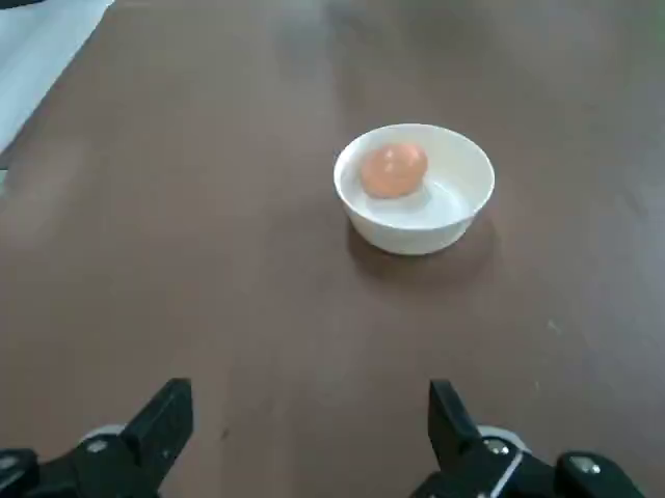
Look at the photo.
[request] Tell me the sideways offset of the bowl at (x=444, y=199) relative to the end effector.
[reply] Roughly 9.8 centimetres right for the bowl.
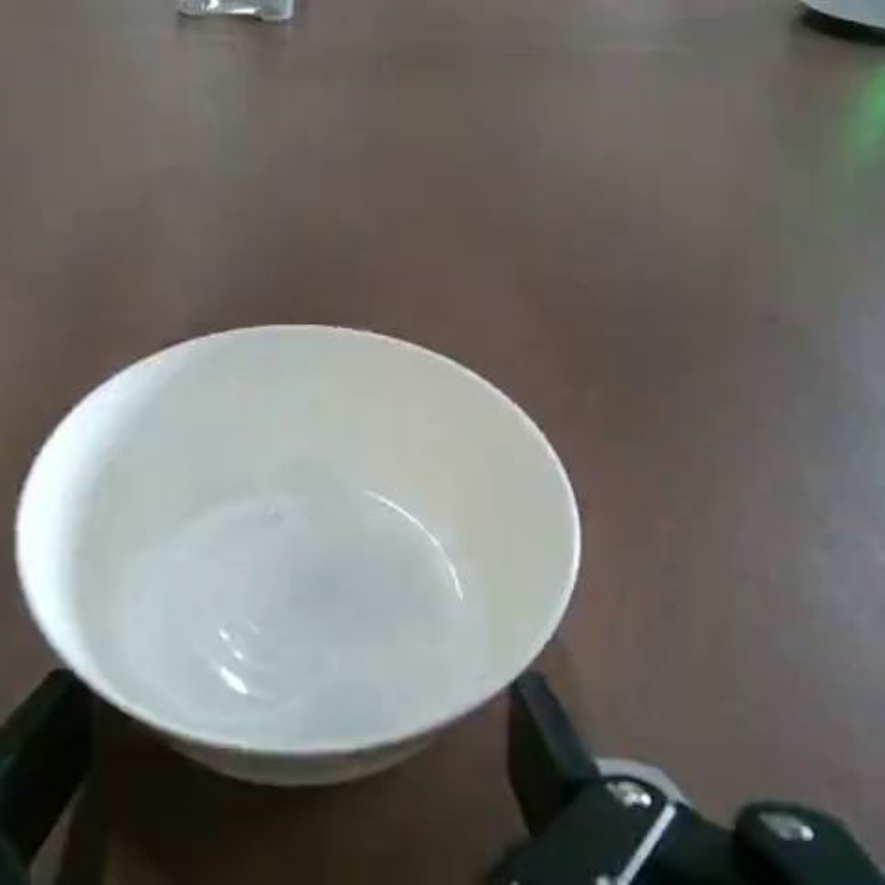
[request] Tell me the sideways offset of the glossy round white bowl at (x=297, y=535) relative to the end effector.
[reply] Roughly 0.4 centimetres left for the glossy round white bowl.
